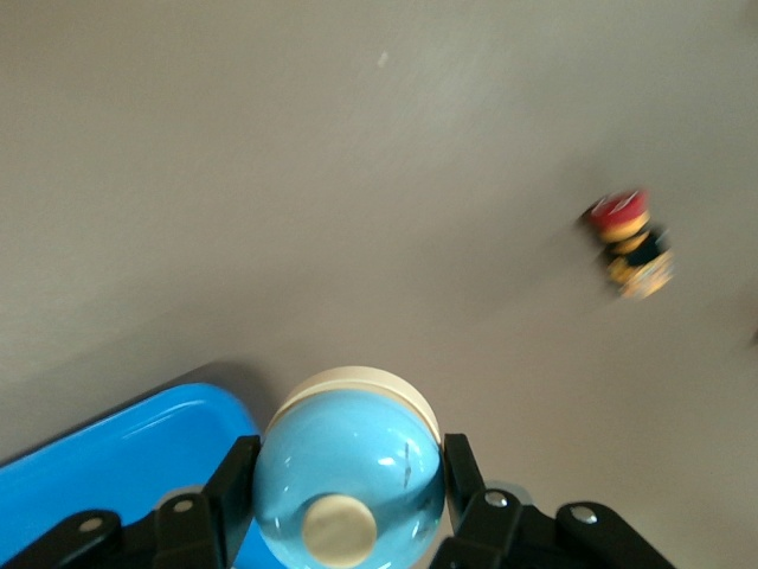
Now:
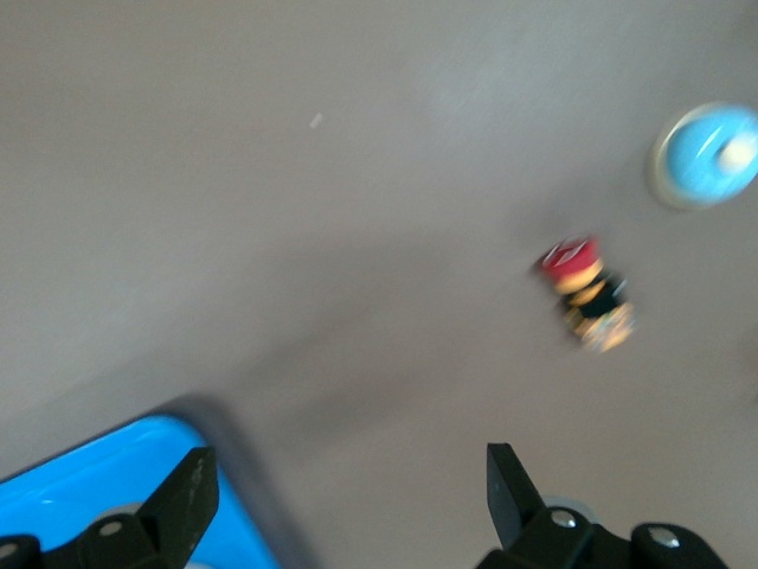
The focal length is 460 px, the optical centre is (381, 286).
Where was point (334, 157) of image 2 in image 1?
[399, 98]
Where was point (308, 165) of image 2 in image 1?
[372, 105]
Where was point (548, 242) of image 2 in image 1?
[595, 195]
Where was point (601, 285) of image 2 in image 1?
[645, 235]
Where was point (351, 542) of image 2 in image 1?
hidden
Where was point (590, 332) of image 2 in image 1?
[632, 280]
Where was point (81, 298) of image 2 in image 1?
[92, 245]
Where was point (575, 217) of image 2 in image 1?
[615, 173]
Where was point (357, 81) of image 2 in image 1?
[426, 22]
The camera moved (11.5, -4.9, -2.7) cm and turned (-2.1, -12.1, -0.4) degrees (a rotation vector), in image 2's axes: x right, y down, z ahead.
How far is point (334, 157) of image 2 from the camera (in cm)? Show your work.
Same point in image 1: (399, 98)
Lens distortion: small
Without the rotation = (399, 98) rotated by (2.1, 12.1, 0.4) degrees = (501, 72)
Parallax in x = 501 - 334 = 167 px
Pixels from centre = 501 - 381 = 120 px
Depth = (focal length × move right - pixels from centre × move ahead) / parallax = (460 × 11.5 - 120 × (-2.7)) / 167 = (5290 - (-324)) / 167 = 5614 / 167 = 33.6 cm
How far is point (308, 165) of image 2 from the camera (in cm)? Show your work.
Same point in image 1: (372, 105)
Lens distortion: small
Without the rotation = (372, 105) rotated by (2.1, 12.1, 0.4) degrees = (472, 82)
Parallax in x = 472 - 308 = 164 px
Pixels from centre = 472 - 381 = 91 px
Depth = (focal length × move right - pixels from centre × move ahead) / parallax = (460 × 11.5 - 91 × (-2.7)) / 164 = (5290 - (-245.7)) / 164 = 5535.7 / 164 = 33.8 cm
